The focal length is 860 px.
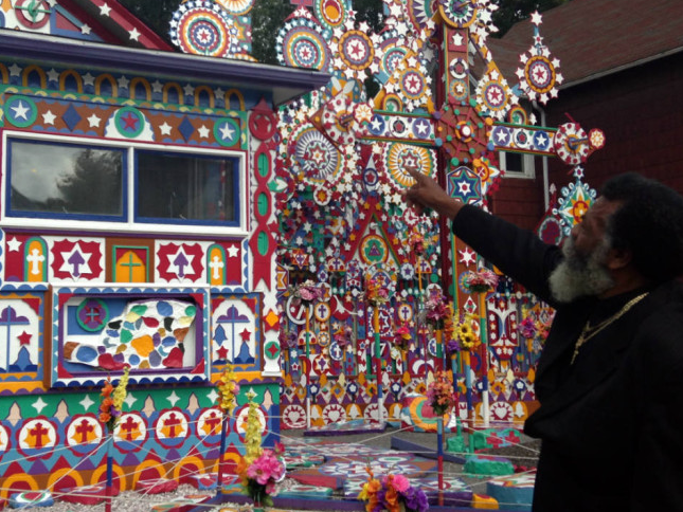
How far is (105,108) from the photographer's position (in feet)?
25.5

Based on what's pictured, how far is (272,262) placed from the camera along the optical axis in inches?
340

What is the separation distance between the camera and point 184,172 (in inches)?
324

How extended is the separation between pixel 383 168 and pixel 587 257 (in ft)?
30.0

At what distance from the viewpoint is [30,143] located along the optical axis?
7.45 metres

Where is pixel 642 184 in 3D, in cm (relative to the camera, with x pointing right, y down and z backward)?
(92, -22, -273)

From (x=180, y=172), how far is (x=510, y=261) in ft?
18.1

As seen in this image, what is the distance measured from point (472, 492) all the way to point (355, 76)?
5.52 meters

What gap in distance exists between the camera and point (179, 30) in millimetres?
8089

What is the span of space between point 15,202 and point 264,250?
246 cm

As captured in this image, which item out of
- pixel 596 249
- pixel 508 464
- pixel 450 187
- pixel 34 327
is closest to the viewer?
pixel 596 249

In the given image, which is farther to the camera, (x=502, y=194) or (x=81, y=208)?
(x=502, y=194)

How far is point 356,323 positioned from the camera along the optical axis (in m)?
11.3

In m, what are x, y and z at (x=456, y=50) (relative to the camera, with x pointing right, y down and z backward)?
(1.49, -2.67, -11.16)

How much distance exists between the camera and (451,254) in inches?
428

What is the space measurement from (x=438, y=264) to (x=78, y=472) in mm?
6331

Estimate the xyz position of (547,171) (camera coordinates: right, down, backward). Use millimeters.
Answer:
(4261, -1760, -18209)

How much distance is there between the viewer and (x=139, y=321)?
777 centimetres

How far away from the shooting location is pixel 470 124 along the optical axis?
1118 centimetres

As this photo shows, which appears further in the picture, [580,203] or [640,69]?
[640,69]

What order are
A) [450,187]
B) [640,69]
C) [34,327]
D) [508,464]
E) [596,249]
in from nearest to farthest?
[596,249], [34,327], [508,464], [450,187], [640,69]

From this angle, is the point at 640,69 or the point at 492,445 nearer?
the point at 492,445

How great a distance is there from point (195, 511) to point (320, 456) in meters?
2.73
